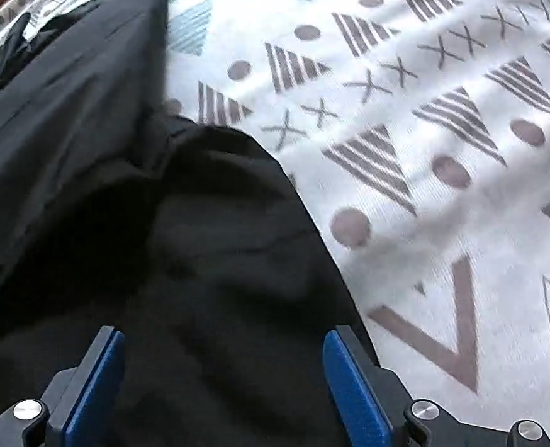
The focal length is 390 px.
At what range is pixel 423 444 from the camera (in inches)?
2.58

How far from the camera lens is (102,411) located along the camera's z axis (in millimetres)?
81

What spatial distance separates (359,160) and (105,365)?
0.119 m

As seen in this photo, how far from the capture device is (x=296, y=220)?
0.458 feet

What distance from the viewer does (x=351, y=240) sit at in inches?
5.50

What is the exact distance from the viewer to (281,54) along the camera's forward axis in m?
0.200

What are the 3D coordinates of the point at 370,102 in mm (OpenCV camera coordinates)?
(44, -54, 166)

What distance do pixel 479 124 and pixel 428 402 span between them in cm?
11.8

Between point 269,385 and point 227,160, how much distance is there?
0.297 feet

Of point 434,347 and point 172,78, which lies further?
point 172,78

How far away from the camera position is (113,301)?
0.150m

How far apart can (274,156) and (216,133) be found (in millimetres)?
28

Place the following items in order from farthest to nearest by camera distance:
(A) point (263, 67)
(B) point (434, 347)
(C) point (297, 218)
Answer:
(A) point (263, 67) → (C) point (297, 218) → (B) point (434, 347)

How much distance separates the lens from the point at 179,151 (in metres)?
0.163

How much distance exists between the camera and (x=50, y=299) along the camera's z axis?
6.22 inches

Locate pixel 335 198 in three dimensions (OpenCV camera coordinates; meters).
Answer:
(0.024, -0.010, 0.150)

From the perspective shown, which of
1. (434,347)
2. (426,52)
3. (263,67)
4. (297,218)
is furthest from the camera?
(263,67)

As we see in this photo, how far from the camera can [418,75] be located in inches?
6.49

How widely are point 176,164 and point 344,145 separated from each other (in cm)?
7.2

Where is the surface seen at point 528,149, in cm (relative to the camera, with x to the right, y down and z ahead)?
(10.6, -3.1, 13.4)

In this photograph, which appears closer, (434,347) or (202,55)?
(434,347)

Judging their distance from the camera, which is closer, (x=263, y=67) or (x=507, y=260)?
(x=507, y=260)

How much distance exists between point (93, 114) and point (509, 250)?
199 millimetres
